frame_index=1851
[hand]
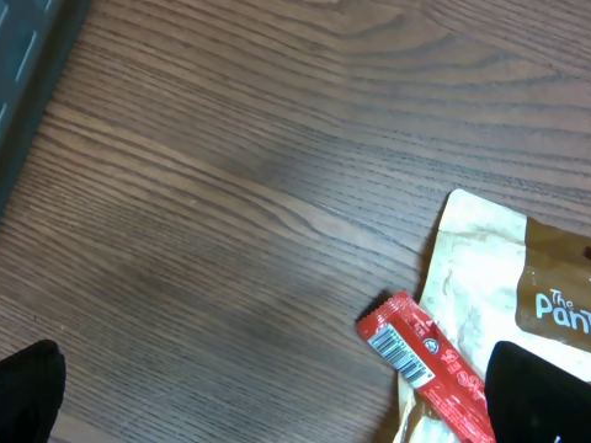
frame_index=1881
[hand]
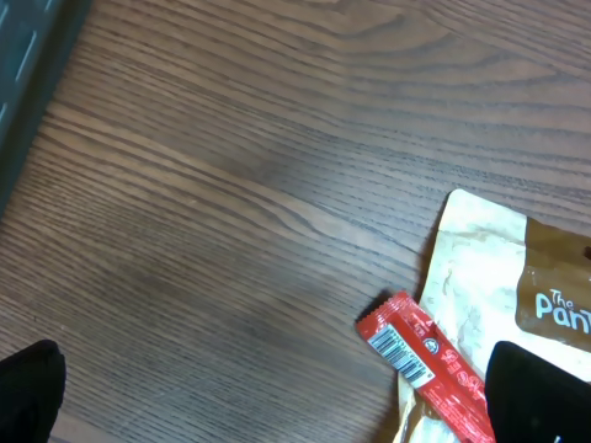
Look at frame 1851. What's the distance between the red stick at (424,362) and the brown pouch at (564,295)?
7.8 centimetres
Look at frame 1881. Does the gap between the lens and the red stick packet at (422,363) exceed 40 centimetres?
no
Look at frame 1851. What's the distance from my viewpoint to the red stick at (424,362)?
20.5 centimetres
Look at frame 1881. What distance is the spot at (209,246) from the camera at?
22.1 centimetres
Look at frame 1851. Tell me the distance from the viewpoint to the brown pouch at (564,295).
20.8 centimetres
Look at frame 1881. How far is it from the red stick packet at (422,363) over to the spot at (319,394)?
5.7 centimetres
